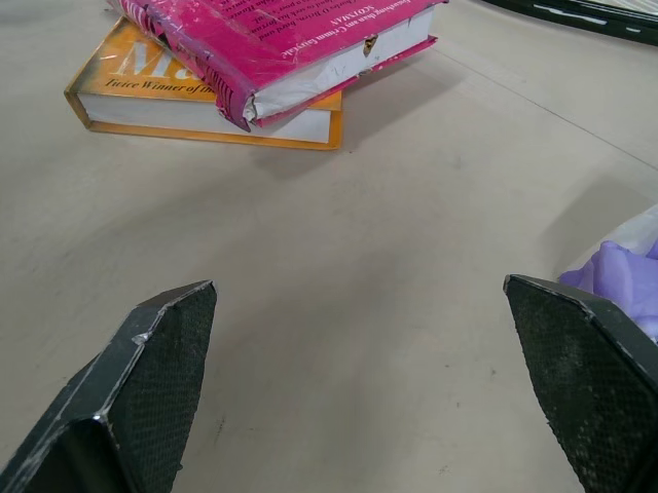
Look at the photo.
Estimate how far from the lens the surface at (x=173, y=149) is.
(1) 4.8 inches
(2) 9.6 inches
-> (2)
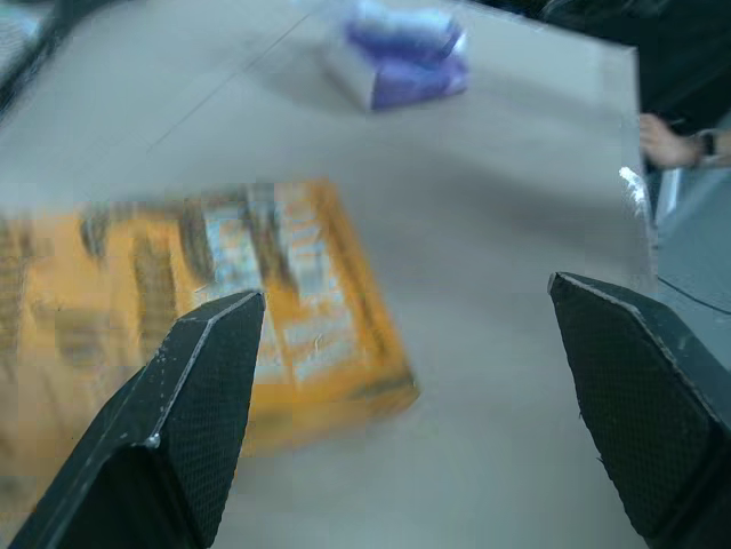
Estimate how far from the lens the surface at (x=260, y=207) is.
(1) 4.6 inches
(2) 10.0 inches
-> (2)
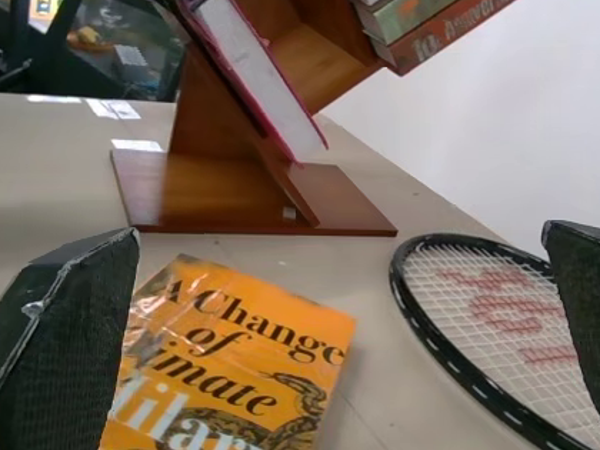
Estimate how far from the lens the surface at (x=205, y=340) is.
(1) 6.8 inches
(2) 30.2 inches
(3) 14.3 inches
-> (3)
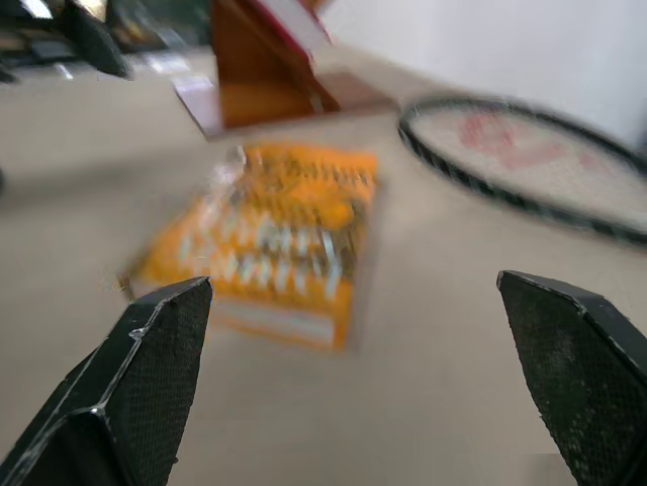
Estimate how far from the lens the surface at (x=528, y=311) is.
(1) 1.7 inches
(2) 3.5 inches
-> (2)
